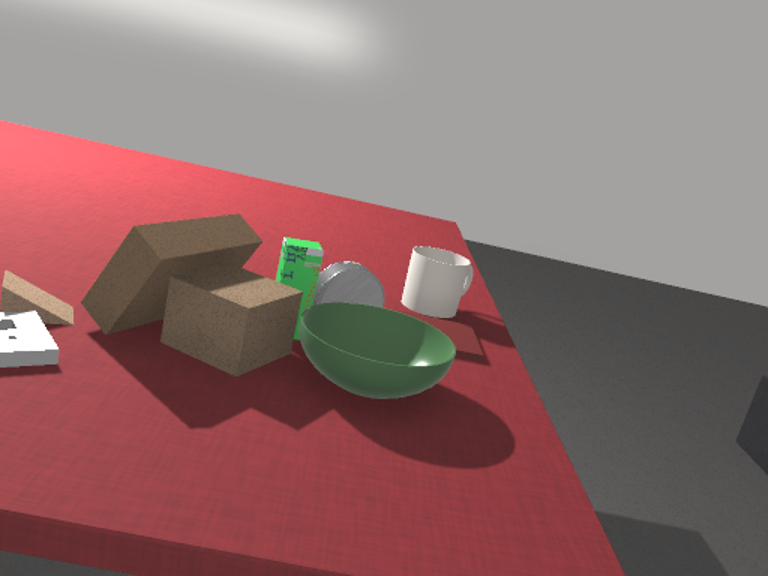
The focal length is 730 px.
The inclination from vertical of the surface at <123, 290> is 0 degrees.
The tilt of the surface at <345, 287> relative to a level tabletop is 90 degrees.
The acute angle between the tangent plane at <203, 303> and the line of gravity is 0 degrees.
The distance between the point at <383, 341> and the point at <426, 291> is 206 mm.
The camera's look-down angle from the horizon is 16 degrees.
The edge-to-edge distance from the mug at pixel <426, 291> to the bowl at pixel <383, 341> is 191 mm.
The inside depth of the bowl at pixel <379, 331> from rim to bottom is 51 mm.
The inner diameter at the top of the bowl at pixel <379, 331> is 156 mm.
